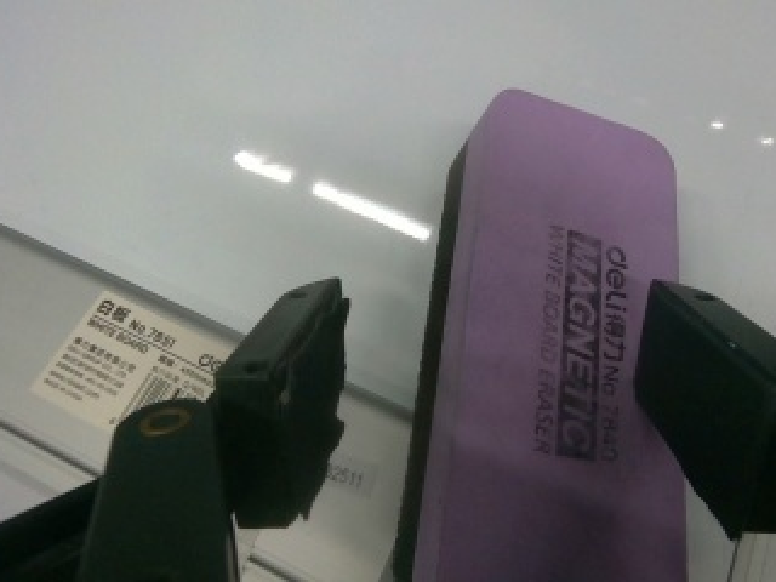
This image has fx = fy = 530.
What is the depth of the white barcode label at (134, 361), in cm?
12.9
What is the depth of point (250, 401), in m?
0.066
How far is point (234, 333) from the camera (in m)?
0.145
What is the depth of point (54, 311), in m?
0.143
